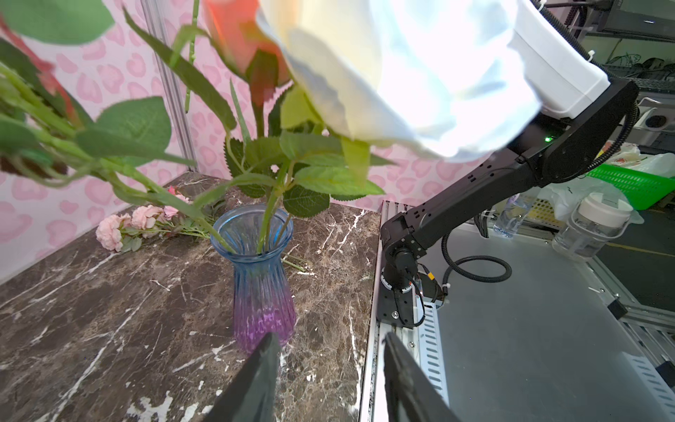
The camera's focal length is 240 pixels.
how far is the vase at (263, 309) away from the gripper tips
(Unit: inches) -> 10.6
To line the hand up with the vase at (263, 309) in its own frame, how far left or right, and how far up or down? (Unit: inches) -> 3.7 to the left, 7.1 down
